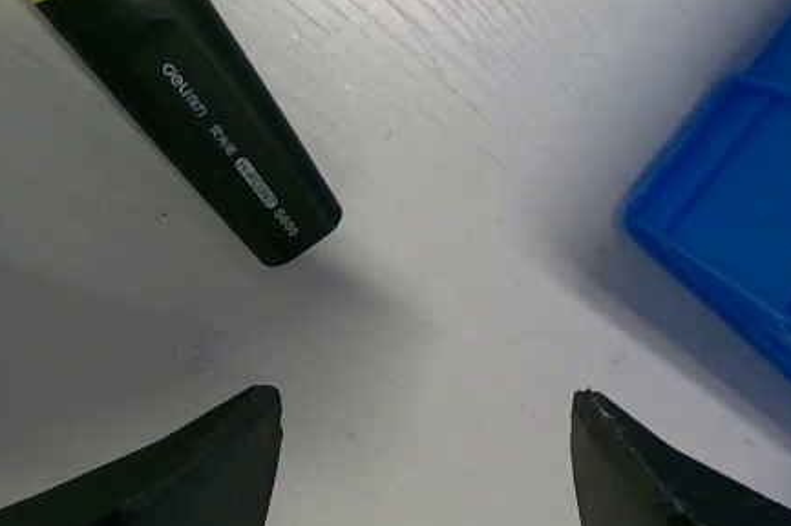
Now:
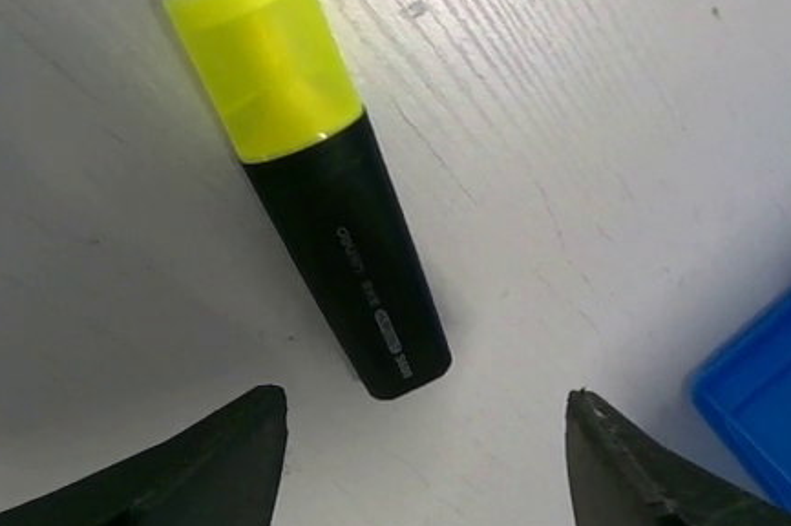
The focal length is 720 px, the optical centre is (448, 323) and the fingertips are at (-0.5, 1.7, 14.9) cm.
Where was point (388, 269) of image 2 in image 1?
[238, 113]
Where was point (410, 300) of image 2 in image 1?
[275, 149]
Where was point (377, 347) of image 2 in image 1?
[249, 203]
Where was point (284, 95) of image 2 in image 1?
out of view
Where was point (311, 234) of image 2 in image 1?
[134, 76]
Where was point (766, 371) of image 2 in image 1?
[694, 181]
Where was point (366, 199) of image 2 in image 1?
[188, 31]
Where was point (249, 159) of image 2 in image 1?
out of view
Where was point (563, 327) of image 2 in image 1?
[464, 166]
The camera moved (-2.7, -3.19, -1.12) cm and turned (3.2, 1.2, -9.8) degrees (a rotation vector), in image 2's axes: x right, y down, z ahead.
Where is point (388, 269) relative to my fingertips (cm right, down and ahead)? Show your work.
Same point in image 1: (238, 113)
Lens distortion: small
Without the rotation = (238, 113) rotated by (-3.2, -1.2, 9.8) degrees = (260, 121)
Shift in y = 121 - 269 = -148 px
Pixels from centre = 121 - 323 = -202 px
Depth = (focal length * move down - pixels from centre * move ahead) / shift = (720 * (-3.19) - (-202) * (-1.12)) / (-148) = (-2296.8 - 226.24) / (-148) = -2523.04 / (-148) = 17.0 cm
Right of the camera = (x - centre x) * depth / focal length = (388 - 448) * 17.0 / 720 = -1.4 cm
Down from the camera = (y - centre y) * depth / focal length = (269 - 323) * 17.0 / 720 = -1.3 cm
Offset = (right, down, depth) - fingertips = (-1.4, -1.3, 17.0) - (-0.5, 1.7, 14.9) = (-0.9, -3.0, 2.1) cm
Between the fingers? no
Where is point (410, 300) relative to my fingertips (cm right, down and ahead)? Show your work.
Same point in image 1: (275, 149)
Lens distortion: small
Without the rotation = (275, 149) rotated by (-3.2, -1.2, 9.8) degrees = (290, 162)
Shift in y = 162 - 300 = -138 px
Pixels from centre = 162 - 323 = -161 px
Depth = (focal length * move down - pixels from centre * move ahead) / shift = (720 * (-3.19) - (-161) * (-1.12)) / (-138) = (-2296.8 - 180.32) / (-138) = -2477.12 / (-138) = 18.0 cm
Right of the camera = (x - centre x) * depth / focal length = (410 - 448) * 18.0 / 720 = -0.9 cm
Down from the camera = (y - centre y) * depth / focal length = (300 - 323) * 18.0 / 720 = -0.6 cm
Offset = (right, down, depth) - fingertips = (-0.9, -0.6, 18.0) - (-0.5, 1.7, 14.9) = (-0.4, -2.3, 3.1) cm
Between the fingers? no
